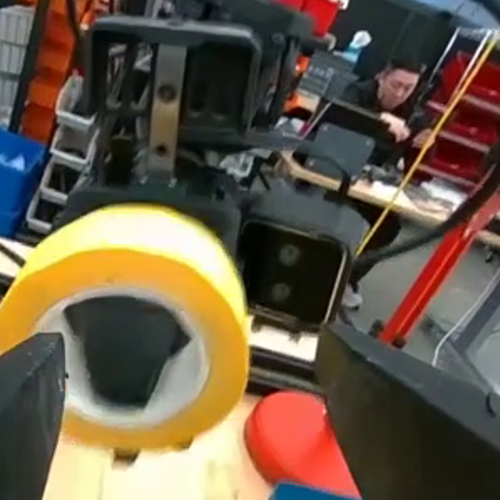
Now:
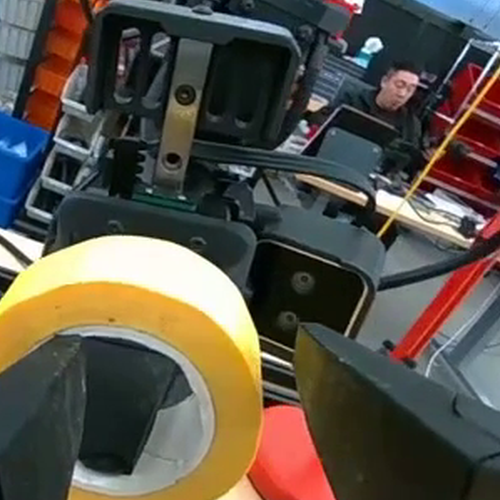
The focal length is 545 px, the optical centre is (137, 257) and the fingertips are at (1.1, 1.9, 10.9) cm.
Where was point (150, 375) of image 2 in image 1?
[153, 326]
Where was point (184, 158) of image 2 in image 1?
[171, 149]
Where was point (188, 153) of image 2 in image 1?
[174, 144]
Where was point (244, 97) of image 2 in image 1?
[220, 93]
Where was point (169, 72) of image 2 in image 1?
[152, 75]
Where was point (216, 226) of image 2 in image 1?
[204, 207]
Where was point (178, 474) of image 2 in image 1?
[180, 407]
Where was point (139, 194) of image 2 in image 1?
[134, 185]
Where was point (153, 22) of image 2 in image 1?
[136, 36]
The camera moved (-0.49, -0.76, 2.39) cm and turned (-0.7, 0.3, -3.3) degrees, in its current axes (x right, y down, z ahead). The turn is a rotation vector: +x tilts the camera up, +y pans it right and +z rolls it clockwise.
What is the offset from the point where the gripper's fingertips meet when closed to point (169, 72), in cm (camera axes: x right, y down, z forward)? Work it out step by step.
Match in image 1: (152, 75)
Lens distortion: small
With the camera's turn undone = (152, 75) rotated by (0.7, -0.3, 3.3) degrees = (160, 69)
Disparity in x = 160 - 169 = -9 px, too small to triangulate
Estimated depth ≈ 15.7 cm
Right of the camera = (x - centre x) · depth / focal length = (169 - 137) · 15.7 / 545 = 0.9 cm
Down from the camera = (y - centre y) · depth / focal length = (72 - 257) · 15.7 / 545 = -5.3 cm
Offset = (right, down, depth) - fingertips = (0.9, -5.3, 15.7) - (1.1, 1.9, 10.9) = (-0.2, -7.2, 4.8) cm
Between the fingers? no
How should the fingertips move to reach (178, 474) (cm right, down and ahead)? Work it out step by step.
Match in image 1: (180, 407)
Lens distortion: small
With the camera's turn undone = (180, 407) rotated by (0.7, -0.3, 3.3) degrees = (169, 402)
Disparity in y = 402 - 474 = -72 px
Pixels from centre = 402 - 257 = 145 px
Depth = (focal length · move down - pixels from centre · move ahead) / disparity = (545 · (-0.76) - 145 · 2.39) / (-72) = (-414.2 - 346.55) / (-72) = -760.75 / (-72) = 10.6 cm
Right of the camera = (x - centre x) · depth / focal length = (178 - 137) · 10.6 / 545 = 0.8 cm
Down from the camera = (y - centre y) · depth / focal length = (474 - 257) · 10.6 / 545 = 4.2 cm
Offset = (right, down, depth) - fingertips = (0.8, 4.2, 10.6) - (1.1, 1.9, 10.9) = (-0.3, 2.3, -0.3) cm
Between the fingers? no
